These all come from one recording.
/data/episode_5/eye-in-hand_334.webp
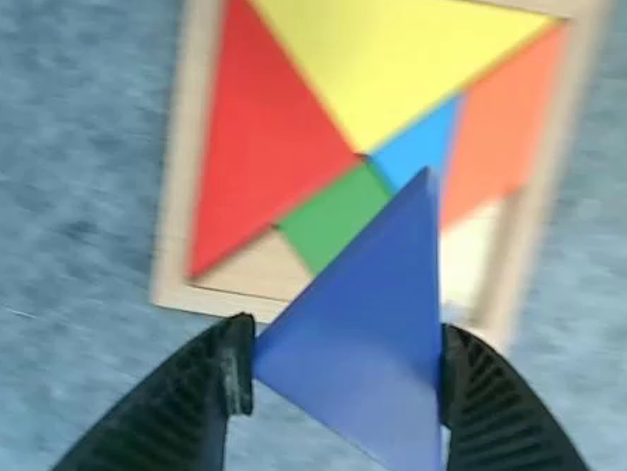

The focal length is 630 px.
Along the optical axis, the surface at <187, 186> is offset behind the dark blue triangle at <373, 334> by 9.2 cm.
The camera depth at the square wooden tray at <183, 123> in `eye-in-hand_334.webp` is 20.0 cm.
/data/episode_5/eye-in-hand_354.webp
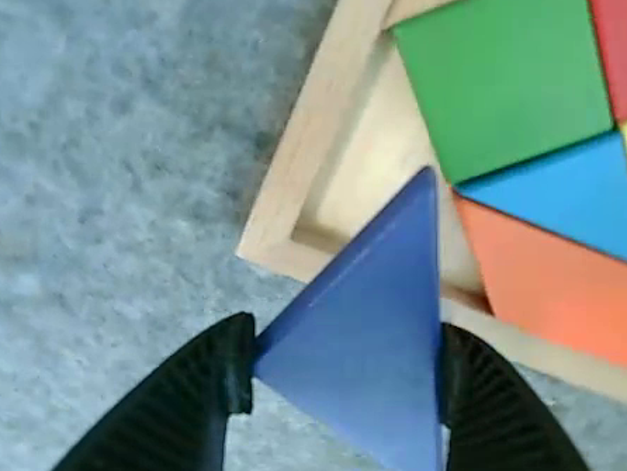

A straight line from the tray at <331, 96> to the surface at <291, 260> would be 4.0 cm long.
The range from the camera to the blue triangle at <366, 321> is 11.1 cm.
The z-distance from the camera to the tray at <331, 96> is 13.0 cm.
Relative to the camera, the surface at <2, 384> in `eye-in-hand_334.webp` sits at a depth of 23.6 cm.
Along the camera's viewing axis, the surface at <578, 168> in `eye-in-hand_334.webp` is 20.6 cm out.
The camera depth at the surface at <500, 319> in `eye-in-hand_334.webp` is 21.7 cm.
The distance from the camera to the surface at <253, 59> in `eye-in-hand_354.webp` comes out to 13.1 cm.
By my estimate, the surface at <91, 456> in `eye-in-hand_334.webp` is 8.8 cm from the camera.
